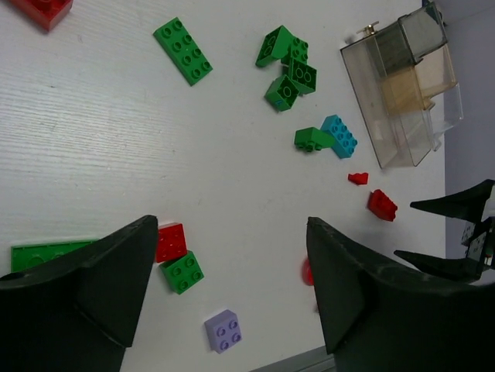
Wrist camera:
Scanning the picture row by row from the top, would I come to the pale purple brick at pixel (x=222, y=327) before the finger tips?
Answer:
No
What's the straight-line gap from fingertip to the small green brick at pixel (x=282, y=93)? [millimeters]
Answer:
279 millimeters
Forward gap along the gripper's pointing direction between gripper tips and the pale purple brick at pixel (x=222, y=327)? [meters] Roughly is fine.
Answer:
0.01 meters
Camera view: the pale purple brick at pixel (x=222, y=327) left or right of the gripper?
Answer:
Left
